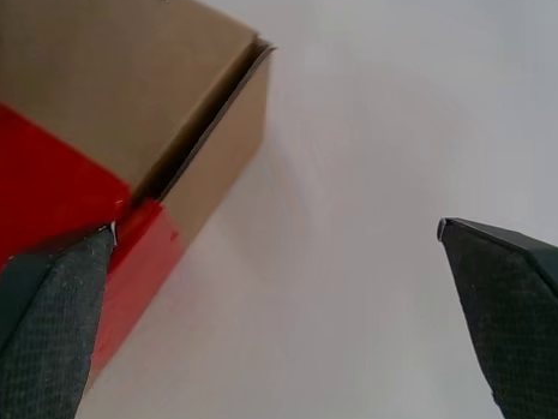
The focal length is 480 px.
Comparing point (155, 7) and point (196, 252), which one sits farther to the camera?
point (196, 252)

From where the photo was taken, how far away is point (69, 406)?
7.5 cm

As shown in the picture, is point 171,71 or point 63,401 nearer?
point 63,401

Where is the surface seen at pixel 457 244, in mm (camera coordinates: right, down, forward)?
(36, 7, 98)

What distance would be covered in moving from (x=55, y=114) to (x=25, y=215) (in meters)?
0.027

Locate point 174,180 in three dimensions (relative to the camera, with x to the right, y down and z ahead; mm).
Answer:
(-27, -7, 119)

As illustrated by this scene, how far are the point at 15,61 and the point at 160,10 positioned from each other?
40 millimetres

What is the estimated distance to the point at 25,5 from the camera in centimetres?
12.2

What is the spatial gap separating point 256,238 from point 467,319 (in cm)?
8.6

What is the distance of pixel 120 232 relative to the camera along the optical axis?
10.9 centimetres

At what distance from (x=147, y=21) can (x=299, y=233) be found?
0.277ft

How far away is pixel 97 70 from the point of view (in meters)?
0.117

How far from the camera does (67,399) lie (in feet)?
0.244

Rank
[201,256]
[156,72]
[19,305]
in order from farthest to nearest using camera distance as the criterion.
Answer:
[201,256]
[156,72]
[19,305]

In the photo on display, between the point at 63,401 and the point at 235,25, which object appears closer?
the point at 63,401

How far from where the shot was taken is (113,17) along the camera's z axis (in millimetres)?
124

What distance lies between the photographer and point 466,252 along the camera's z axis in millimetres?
94

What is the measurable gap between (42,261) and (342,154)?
0.124 metres

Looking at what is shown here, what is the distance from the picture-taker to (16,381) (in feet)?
0.192

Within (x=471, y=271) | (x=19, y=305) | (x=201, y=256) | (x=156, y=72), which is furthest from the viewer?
(x=201, y=256)

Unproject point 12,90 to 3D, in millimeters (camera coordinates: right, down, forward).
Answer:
(-67, -30, 113)

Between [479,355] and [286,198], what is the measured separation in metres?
0.094

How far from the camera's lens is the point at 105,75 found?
0.385 ft
